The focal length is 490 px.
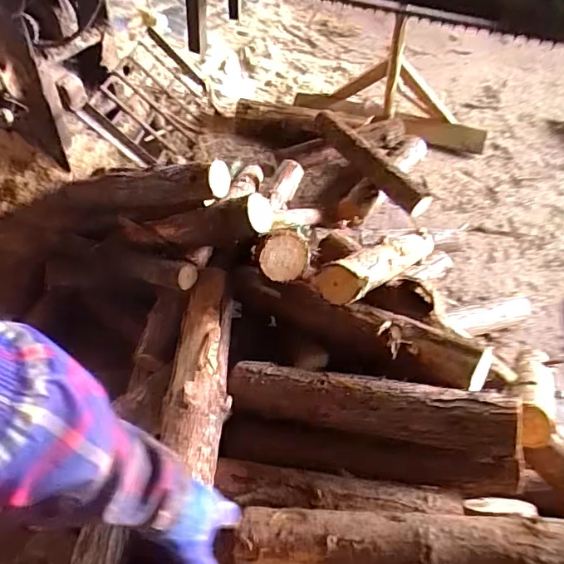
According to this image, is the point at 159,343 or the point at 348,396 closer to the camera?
the point at 348,396

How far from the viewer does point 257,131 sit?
2.048m

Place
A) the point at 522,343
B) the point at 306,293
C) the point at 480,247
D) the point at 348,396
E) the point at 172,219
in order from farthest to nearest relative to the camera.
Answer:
the point at 480,247 > the point at 522,343 > the point at 172,219 > the point at 306,293 > the point at 348,396

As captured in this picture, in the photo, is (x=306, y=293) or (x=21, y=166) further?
(x=21, y=166)

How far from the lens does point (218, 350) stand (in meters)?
0.969

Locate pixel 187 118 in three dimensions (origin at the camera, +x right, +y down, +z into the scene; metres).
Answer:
(-0.405, -0.699, 2.086)

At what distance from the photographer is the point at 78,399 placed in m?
0.325

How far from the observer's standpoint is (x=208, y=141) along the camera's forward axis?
206.1 cm

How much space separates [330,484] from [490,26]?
101.4 centimetres

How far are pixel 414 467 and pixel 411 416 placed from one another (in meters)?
0.118

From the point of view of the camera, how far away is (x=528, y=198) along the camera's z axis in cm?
197.2

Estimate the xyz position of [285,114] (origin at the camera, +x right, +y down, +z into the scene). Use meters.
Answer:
(0.013, -0.685, 1.994)

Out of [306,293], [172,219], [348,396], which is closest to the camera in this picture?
[348,396]

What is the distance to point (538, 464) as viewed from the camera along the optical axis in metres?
0.946

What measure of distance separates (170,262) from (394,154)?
114.2 cm

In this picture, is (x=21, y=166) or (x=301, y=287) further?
(x=21, y=166)

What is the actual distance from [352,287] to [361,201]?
890 mm

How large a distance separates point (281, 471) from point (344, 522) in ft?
0.508

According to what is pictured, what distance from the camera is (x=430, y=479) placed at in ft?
2.851

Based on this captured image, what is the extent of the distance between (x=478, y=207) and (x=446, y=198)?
0.439 feet

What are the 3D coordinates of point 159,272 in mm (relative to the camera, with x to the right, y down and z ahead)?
(-282, -21, 1123)

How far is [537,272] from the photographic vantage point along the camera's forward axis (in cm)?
168.8

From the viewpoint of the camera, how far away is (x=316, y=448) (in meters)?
0.941
